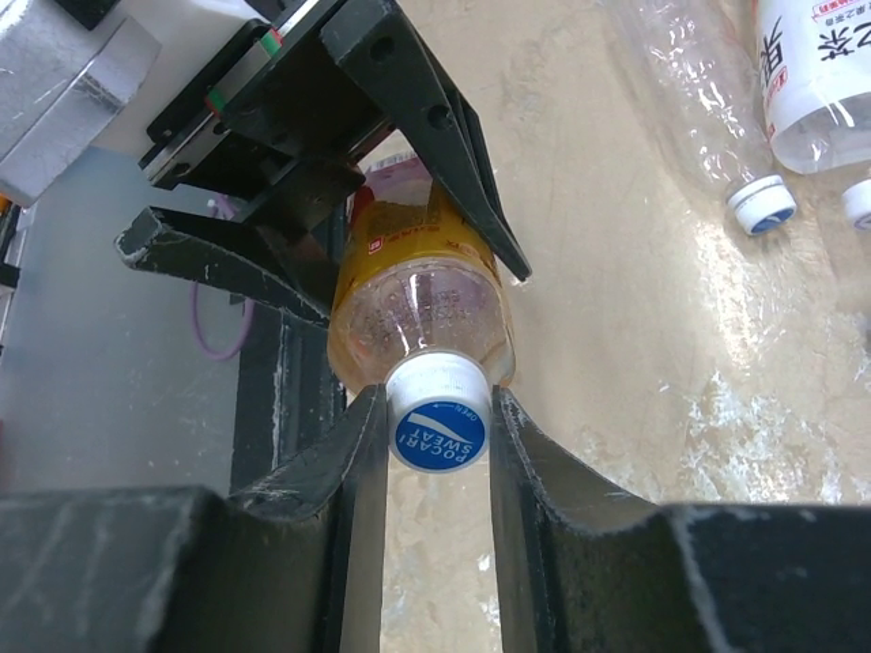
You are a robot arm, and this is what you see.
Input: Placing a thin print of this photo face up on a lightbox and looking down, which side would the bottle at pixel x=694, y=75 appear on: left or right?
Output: right
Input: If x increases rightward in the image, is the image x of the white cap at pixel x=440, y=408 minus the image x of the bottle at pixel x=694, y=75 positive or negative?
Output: negative
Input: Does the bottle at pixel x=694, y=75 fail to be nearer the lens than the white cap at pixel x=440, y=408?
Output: yes
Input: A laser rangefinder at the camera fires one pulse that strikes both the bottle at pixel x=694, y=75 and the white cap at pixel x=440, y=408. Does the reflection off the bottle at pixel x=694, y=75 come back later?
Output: yes
